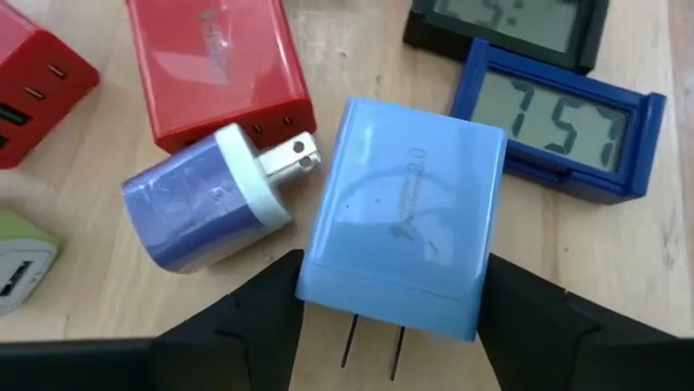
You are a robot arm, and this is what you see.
1. Please say if the green charger block at (27, 244) is on the left or right of the tool.
Left
2. Find the gripper-frame vertical offset from the pointing axis to the red plug adapter at (220, 68). A rough figure will do.
Up 56 mm
3. lateral/vertical alignment correction for the small metal prong at (348, 347)
A rough figure will do.
Left 10 mm and down 27 mm
4. How far does the camera sit from the green charger block at (27, 244)? A rough figure will do.
~105 mm
